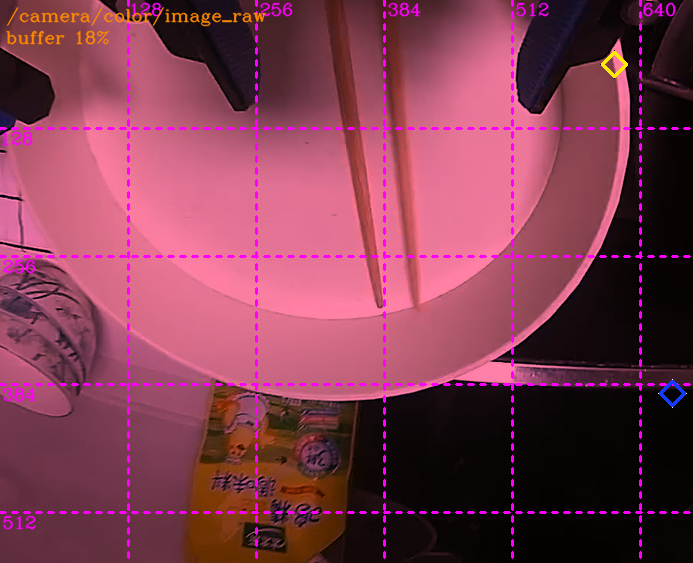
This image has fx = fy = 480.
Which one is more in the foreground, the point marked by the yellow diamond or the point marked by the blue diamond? point marked by the yellow diamond
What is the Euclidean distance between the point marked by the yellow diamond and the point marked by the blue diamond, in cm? 33.6
